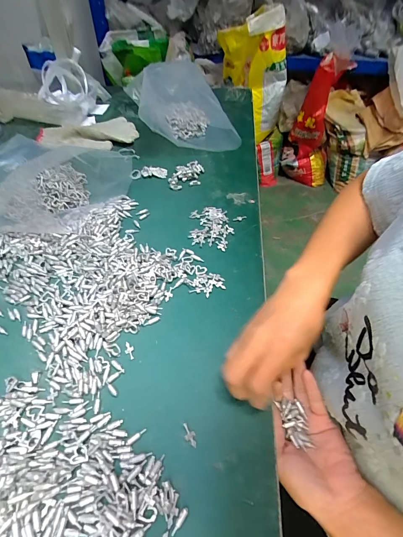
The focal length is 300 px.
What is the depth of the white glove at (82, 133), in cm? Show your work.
Edge pixels: (40, 144), (137, 130)
Actual span ≈ 20.3 cm
Span in the image = √((137 - 40)² + (144 - 130)²) = 98 px
Distance from the camera = focal length × actual span / span in the image = 300 × 20.3 / 98 = 62.1 cm
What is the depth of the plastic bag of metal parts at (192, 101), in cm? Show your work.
Edge pixels: (156, 63), (208, 151)
Actual span ≈ 21.7 cm
Span in the image = √((208 - 156)² + (151 - 63)²) = 102 px
Distance from the camera = focal length × actual span / span in the image = 300 × 21.7 / 102 = 63.8 cm
